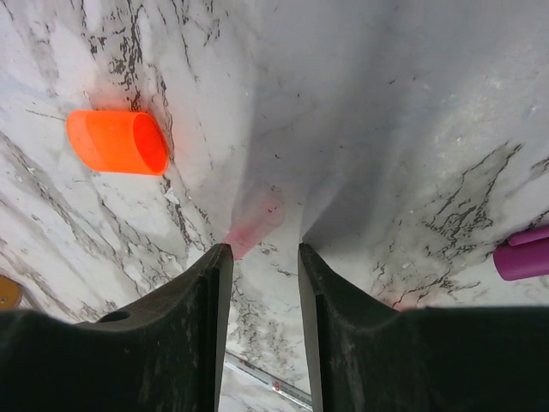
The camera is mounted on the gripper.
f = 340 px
Q: If the goal is to get the orange cap seen at (121, 142) nearer the photo's vertical midline, should I tap its right or left side?
A: left
Q: Answer true or false: in the wrist camera view, the gripper is to the right of the magenta cap seen at (523, 259).
A: false
Q: If a banner gradually covered the image from the top down, which of the magenta cap seen at (523, 259) or the orange cap seen at (121, 142) would be hidden first?
A: the orange cap
Q: To make the magenta cap seen at (523, 259) bump the orange cap seen at (121, 142) by a sideways shove, should the shove go rightward or leftward, as the camera sees it?
A: leftward
